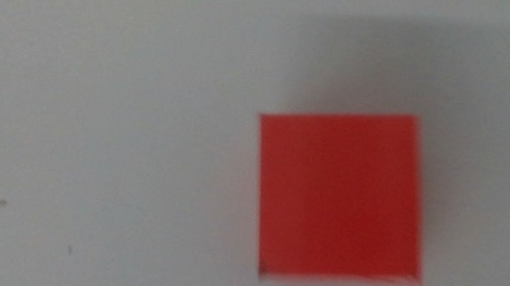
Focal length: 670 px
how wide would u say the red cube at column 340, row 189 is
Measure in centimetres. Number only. 4.8
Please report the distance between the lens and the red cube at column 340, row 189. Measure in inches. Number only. 8.1
